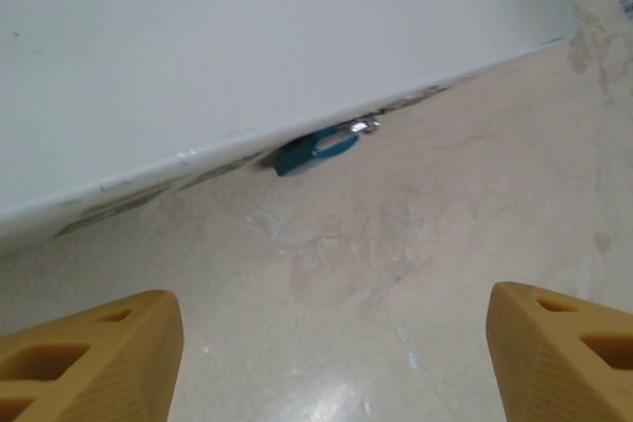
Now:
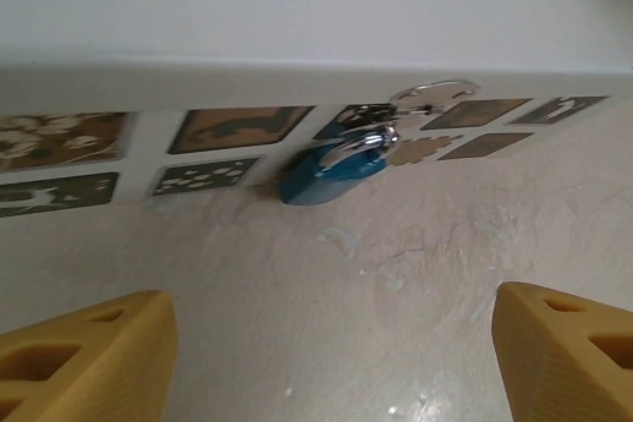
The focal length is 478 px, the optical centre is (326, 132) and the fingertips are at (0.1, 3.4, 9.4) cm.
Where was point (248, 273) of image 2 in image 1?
[180, 243]
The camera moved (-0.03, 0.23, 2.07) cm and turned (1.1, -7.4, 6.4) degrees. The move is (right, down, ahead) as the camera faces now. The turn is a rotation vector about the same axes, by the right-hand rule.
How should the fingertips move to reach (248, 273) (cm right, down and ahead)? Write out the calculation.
Same point in image 1: (180, 243)
Lens distortion: small, but the parallax is too slight for a reliable depth
Estimated depth: about 14.3 cm
Right of the camera = (x - centre x) * depth / focal length = (248 - 326) * 14.3 / 478 = -2.3 cm
Down from the camera = (y - centre y) * depth / focal length = (273 - 132) * 14.3 / 478 = 4.2 cm
Offset = (right, down, depth) - fingertips = (-2.3, 4.2, 14.3) - (0.1, 3.4, 9.4) = (-2.4, 0.8, 4.9) cm
Between the fingers? no
